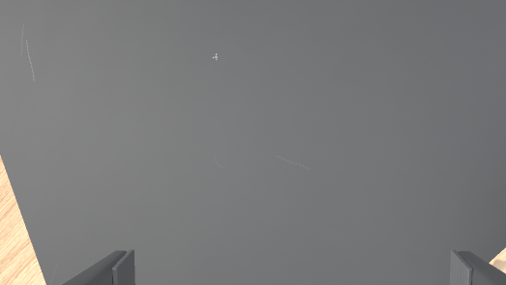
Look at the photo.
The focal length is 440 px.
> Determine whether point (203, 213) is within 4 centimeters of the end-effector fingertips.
No
